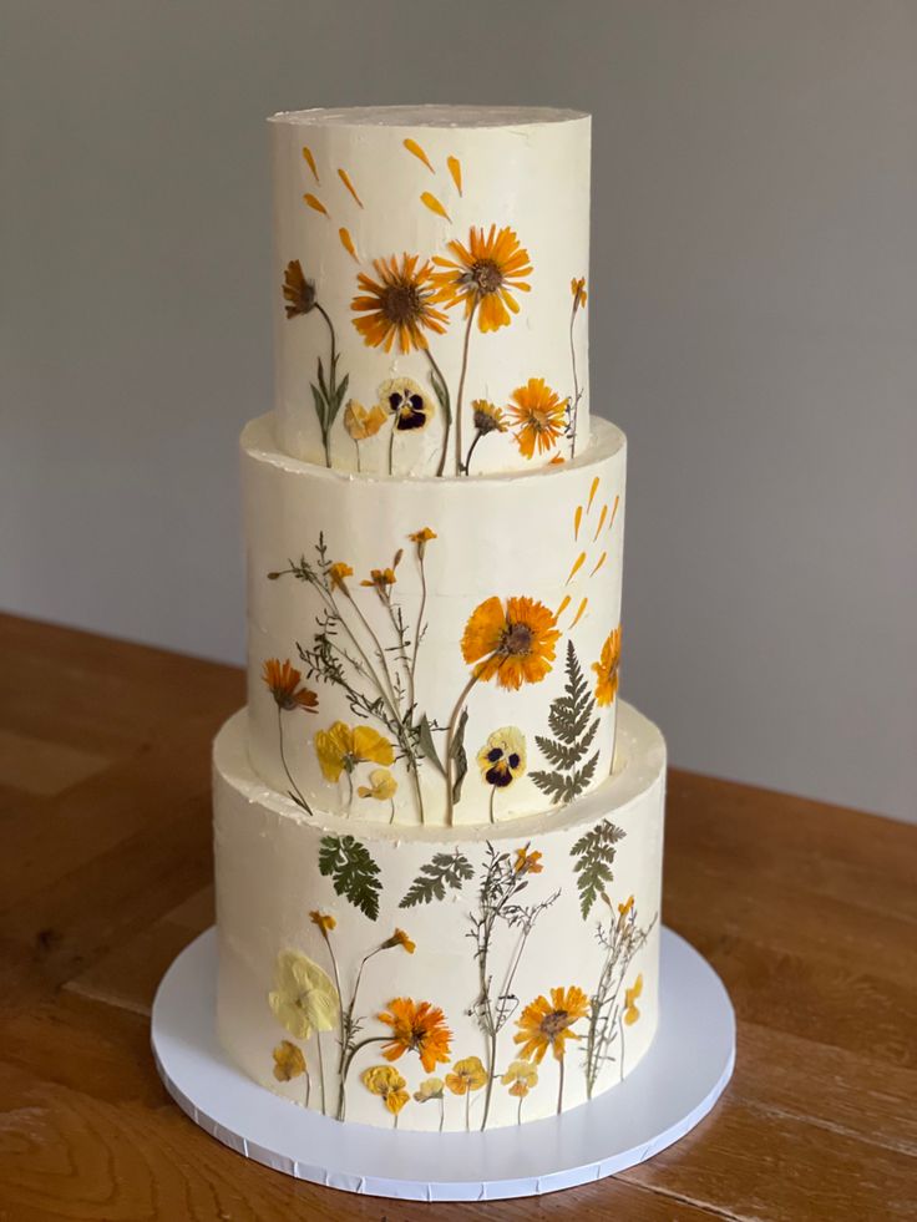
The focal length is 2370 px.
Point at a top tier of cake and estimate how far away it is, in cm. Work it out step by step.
Pixel: (432, 287)
Edge pixels: (427, 107), (435, 473)
Apparent size = sqrt((435 - 427)^2 + (473 - 107)^2) = 366 px
True size ≈ 17.7 cm
Distance from the camera = focal length * true size / apparent size = 2370 * 17.7 / 366 = 114.6 cm
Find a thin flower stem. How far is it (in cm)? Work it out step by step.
Pixel: (462, 391)
Edge pixels: (455, 472), (475, 300)
Apparent size = sqrt((475 - 455)^2 + (472 - 300)^2) = 173 px
True size ≈ 8.4 cm
Distance from the camera = focal length * true size / apparent size = 2370 * 8.4 / 173 = 115.1 cm
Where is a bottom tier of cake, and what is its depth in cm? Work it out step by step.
Pixel: (439, 947)
Edge pixels: (222, 958), (655, 939)
Apparent size = sqrt((655 - 222)^2 + (958 - 939)^2) = 433 px
True size ≈ 22.3 cm
Distance from the camera = focal length * true size / apparent size = 2370 * 22.3 / 433 = 122.1 cm
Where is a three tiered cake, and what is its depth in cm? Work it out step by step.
Pixel: (439, 645)
Edge pixels: (431, 107), (439, 1124)
Apparent size = sqrt((439 - 431)^2 + (1124 - 107)^2) = 1017 px
True size ≈ 51.0 cm
Distance from the camera = focal length * true size / apparent size = 2370 * 51.0 / 1017 = 118.8 cm
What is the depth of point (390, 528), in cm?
115.9
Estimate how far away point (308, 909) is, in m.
1.211
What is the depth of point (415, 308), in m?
1.136
